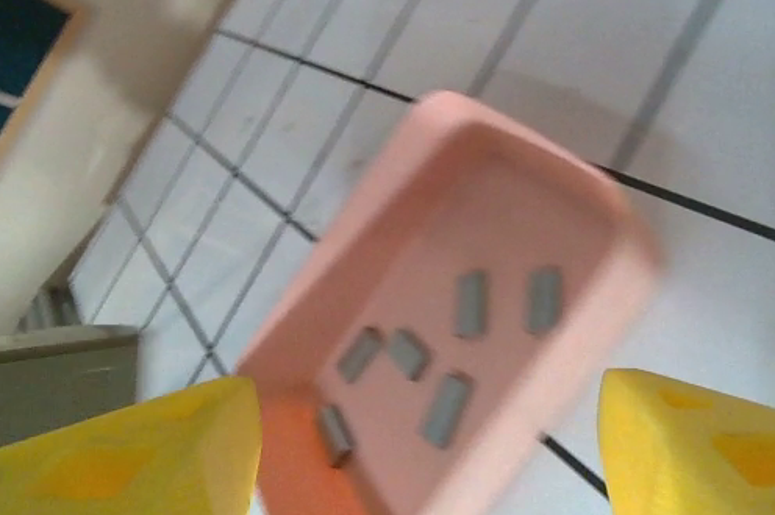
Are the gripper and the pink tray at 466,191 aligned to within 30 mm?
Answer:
Nope.
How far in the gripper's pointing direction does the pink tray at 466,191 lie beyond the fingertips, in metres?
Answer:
0.197 m.
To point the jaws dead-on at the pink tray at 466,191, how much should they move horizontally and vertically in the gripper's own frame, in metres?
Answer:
Right 0.023 m, then down 0.067 m.
